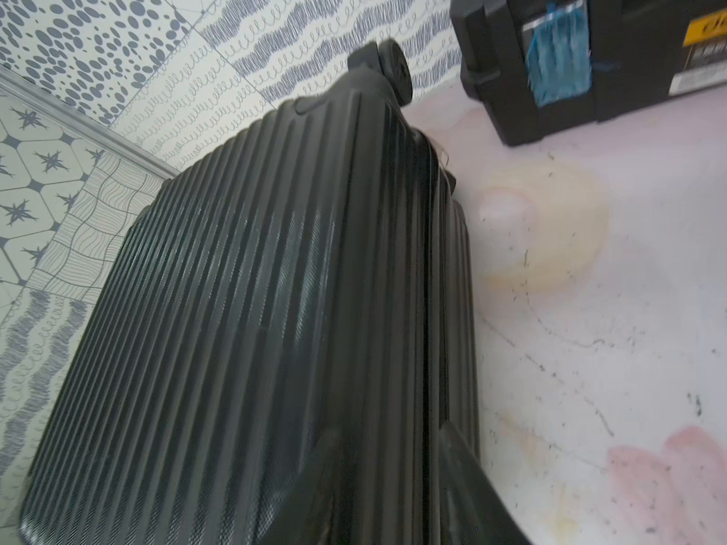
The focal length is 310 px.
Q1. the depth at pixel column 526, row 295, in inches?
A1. approx. 11.7 in

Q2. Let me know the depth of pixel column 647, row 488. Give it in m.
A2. approx. 0.203 m

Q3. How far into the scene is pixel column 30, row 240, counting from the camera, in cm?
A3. approx. 62.8 cm

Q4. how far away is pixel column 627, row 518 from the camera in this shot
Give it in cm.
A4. approx. 20.5 cm

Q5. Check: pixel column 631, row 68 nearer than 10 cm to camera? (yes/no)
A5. no

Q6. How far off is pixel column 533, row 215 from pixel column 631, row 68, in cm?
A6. approx. 13.9 cm

